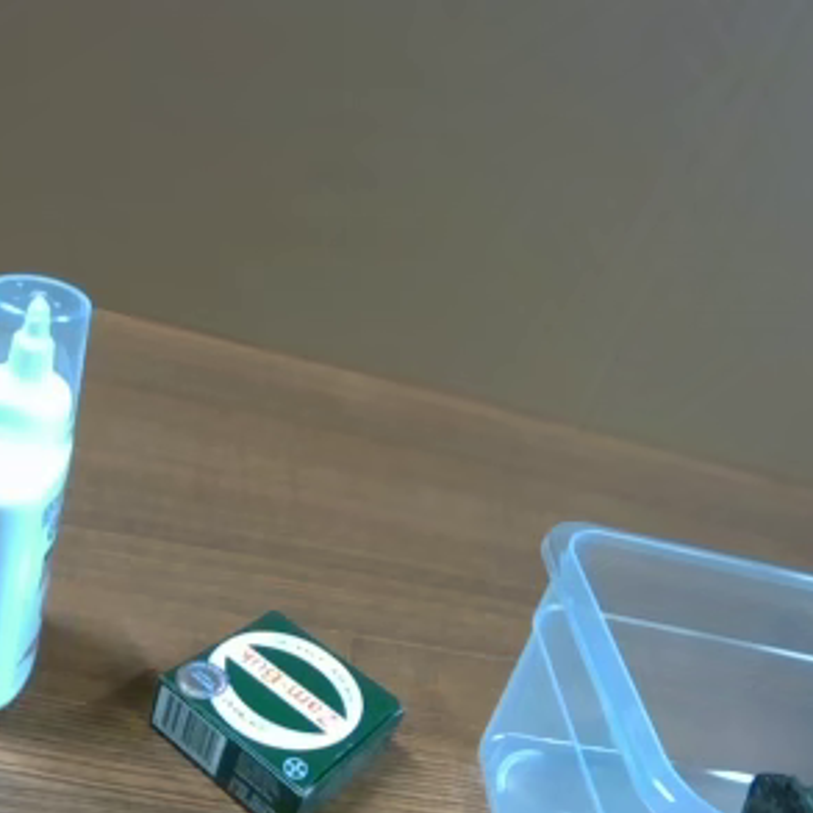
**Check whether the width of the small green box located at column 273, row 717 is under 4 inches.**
yes

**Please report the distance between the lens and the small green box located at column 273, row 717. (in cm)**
about 29.7 centimeters

